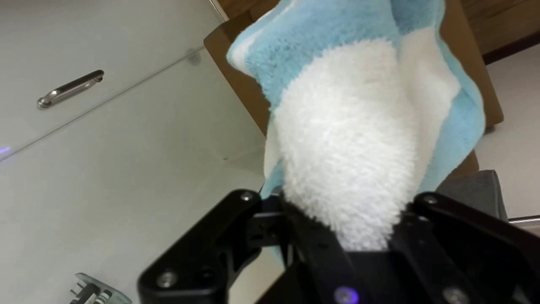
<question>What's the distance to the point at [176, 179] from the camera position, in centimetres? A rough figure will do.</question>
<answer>135 centimetres</answer>
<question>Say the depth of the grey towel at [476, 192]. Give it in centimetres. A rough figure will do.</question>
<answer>67 centimetres</answer>
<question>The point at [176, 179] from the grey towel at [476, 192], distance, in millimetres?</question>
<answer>1098 millimetres</answer>
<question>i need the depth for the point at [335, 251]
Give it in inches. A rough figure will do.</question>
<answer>3 inches</answer>
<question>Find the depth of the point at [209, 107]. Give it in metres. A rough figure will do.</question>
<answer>1.61 metres</answer>
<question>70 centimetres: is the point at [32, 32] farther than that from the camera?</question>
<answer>Yes</answer>
